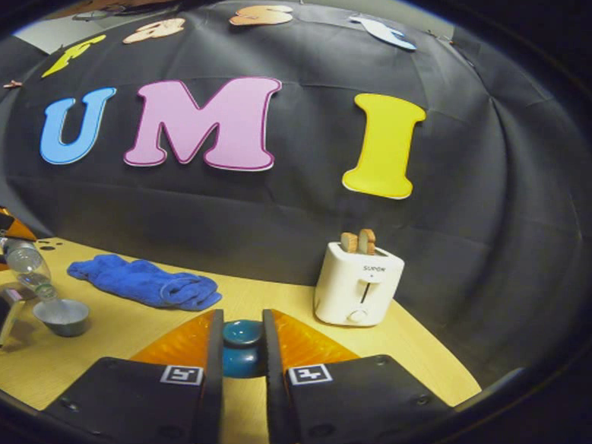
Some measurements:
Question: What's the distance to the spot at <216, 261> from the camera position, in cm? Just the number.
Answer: 52.9

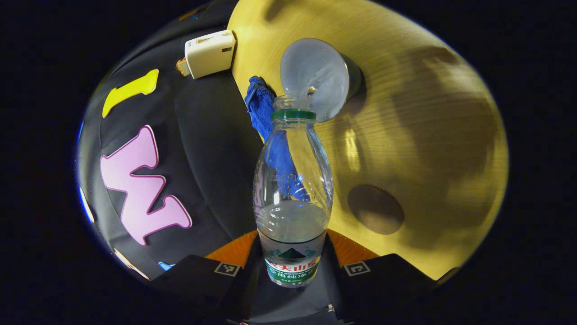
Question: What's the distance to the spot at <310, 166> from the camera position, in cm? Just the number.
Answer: 8.8

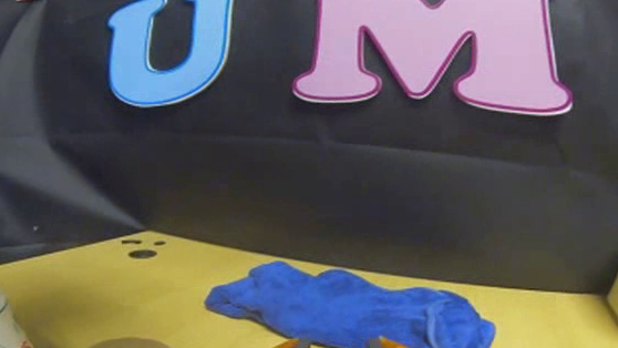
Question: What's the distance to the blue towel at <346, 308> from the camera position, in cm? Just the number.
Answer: 35.4

